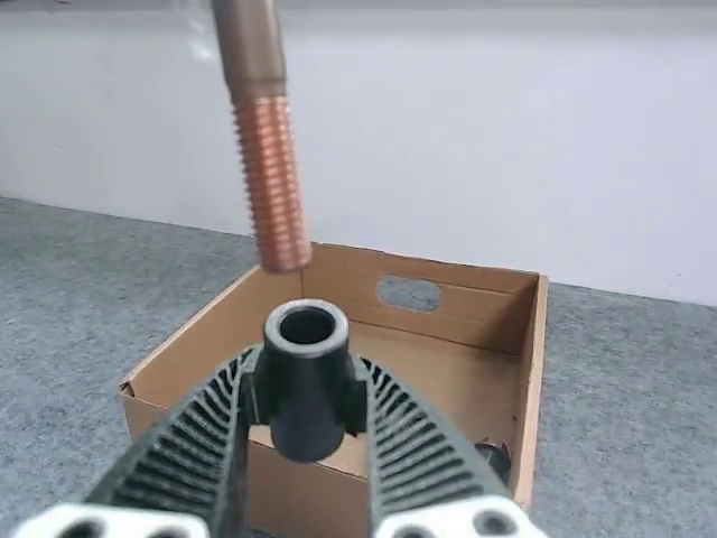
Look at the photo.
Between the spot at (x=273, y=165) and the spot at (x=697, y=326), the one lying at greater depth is the spot at (x=697, y=326).
